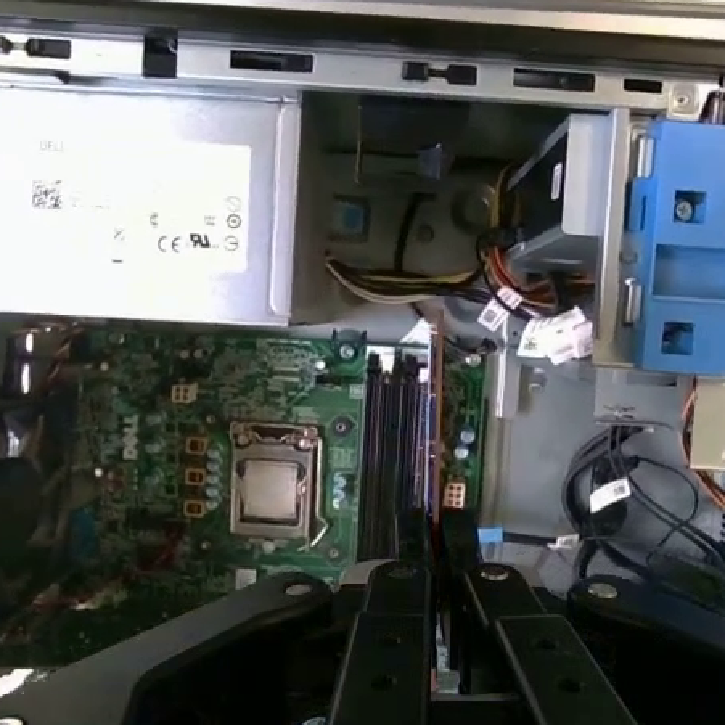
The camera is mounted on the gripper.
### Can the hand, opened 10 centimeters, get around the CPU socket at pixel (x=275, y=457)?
Yes.

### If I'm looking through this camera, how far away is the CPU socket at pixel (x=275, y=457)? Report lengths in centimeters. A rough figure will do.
36

